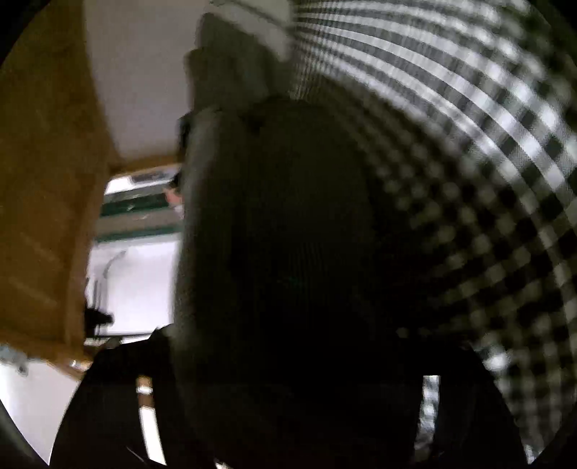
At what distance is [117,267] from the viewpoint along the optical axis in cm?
188.5

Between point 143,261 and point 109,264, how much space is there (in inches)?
19.10

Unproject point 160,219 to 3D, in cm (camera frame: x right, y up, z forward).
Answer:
(-124.1, 15.1, 189.3)

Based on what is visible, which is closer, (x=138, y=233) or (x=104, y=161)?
(x=104, y=161)

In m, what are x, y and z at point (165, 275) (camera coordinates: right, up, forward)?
(-1.237, -0.405, 1.971)

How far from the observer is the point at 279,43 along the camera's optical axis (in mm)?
269

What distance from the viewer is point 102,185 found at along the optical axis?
95.4 centimetres

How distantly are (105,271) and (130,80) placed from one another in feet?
6.712

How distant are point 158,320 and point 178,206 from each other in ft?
3.663

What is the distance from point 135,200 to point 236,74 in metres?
1.897

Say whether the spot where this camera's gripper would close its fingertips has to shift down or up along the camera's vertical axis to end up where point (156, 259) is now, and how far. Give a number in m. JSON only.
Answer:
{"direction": "down", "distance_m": 0.221}

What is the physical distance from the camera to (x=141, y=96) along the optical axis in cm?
80.8

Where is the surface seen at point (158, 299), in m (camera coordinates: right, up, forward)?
(-1.270, -0.633, 1.844)

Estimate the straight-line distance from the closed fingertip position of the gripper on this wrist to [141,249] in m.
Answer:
2.473

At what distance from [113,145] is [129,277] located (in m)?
1.475

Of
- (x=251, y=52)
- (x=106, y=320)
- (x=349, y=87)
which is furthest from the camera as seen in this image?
(x=106, y=320)

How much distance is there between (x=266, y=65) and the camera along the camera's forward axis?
0.982ft

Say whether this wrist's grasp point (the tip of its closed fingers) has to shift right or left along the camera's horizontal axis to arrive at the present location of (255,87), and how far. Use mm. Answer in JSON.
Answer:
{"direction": "left", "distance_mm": 58}

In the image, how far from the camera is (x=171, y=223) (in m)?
2.003

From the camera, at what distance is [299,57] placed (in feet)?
0.833

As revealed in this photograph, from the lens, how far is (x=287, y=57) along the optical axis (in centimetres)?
28.7

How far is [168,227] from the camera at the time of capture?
2.022 m

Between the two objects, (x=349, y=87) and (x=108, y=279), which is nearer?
(x=349, y=87)

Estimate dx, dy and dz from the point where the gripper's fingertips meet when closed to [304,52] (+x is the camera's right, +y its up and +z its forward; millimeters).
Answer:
(22, 295, 108)

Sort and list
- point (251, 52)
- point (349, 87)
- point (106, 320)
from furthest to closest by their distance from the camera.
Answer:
point (106, 320) > point (251, 52) > point (349, 87)

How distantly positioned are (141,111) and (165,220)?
1245 mm

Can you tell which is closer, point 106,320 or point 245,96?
point 245,96
